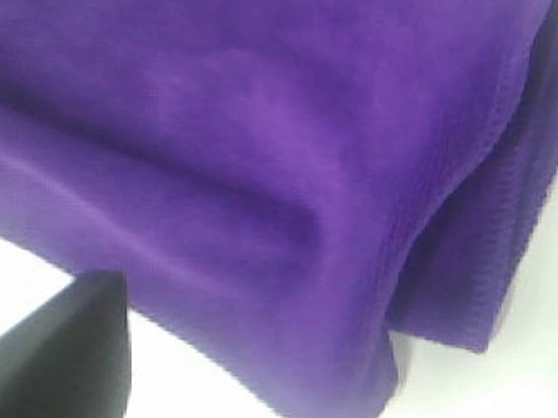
distance from camera to the point at (327, 300)	21.7 centimetres
the point at (425, 290) depth estimate	22.2 centimetres
Distance (the point at (327, 300), the point at (425, 290))	2.7 centimetres
